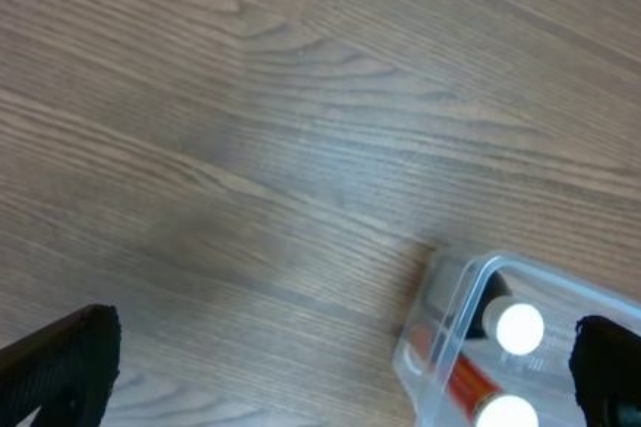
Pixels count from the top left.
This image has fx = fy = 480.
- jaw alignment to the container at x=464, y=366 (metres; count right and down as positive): [+0.075, +0.170]
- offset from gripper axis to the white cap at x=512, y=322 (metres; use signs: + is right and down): [+0.098, +0.131]
